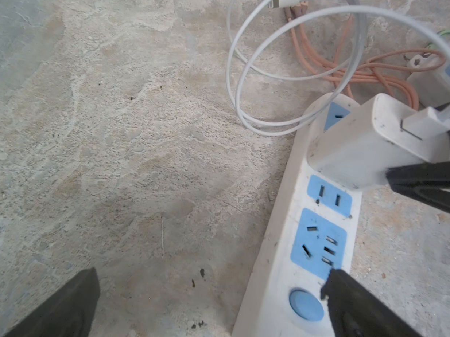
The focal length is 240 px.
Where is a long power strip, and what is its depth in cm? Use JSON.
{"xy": [313, 225], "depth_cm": 16.1}
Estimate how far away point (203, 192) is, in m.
0.182
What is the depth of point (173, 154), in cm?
18.7
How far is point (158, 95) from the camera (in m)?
0.202
